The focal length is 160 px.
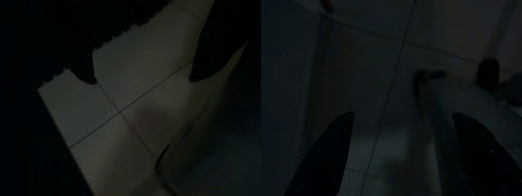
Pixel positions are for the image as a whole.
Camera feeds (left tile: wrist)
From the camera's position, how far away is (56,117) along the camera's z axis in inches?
23.53

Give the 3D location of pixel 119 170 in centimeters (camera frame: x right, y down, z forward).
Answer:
(-3.3, 22.1, 49.8)

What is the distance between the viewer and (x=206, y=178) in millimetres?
194

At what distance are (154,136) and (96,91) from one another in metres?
0.279

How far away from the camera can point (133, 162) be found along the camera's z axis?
1.657 ft

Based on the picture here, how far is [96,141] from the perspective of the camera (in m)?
0.542

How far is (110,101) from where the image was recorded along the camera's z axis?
60.5cm

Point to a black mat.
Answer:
(48, 41)

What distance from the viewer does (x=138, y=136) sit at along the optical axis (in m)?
0.538

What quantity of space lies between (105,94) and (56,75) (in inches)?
9.27

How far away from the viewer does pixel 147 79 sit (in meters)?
0.630

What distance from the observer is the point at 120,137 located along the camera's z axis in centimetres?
54.2

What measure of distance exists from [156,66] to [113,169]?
0.416m

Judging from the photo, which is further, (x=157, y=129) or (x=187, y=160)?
(x=157, y=129)

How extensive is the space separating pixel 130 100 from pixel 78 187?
32.9 centimetres

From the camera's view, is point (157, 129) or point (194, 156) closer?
point (194, 156)

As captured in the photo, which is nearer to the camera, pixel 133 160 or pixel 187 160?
pixel 187 160

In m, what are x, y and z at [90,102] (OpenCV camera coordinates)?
(-0.150, 0.009, 0.610)
